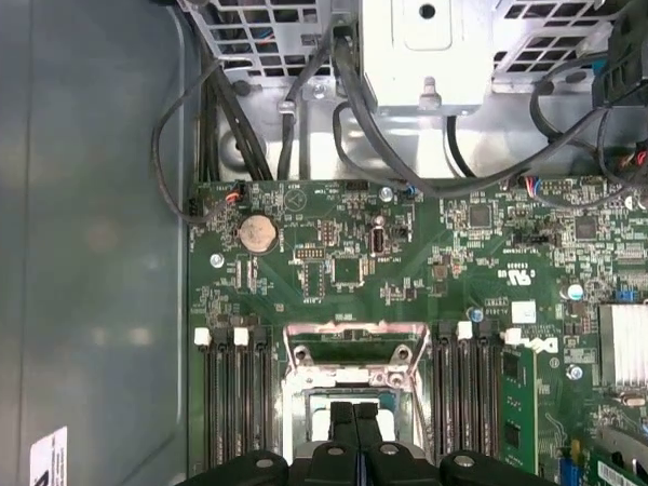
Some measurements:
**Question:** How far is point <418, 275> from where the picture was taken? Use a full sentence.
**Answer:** In camera coordinates, point <418, 275> has a depth of 23.5 cm.

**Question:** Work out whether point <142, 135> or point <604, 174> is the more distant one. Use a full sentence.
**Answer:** Checking point <142, 135> against point <604, 174>, the farther from the camera turns out to be point <604, 174>.

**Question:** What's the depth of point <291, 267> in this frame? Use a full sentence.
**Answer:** From the lens, point <291, 267> is about 23.7 cm away.

